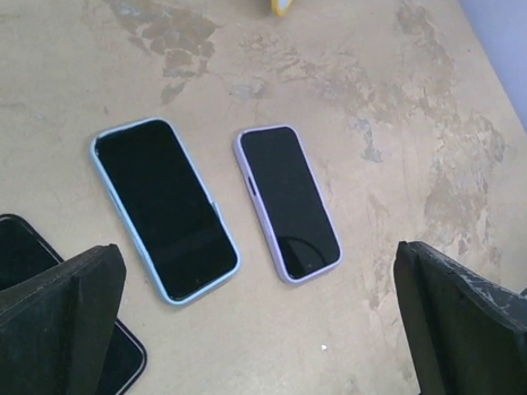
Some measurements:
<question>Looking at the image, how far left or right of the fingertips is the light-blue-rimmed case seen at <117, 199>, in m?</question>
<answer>0.125 m to the left or so.</answer>
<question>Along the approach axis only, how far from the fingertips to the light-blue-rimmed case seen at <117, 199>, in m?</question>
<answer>Looks like 0.160 m.</answer>
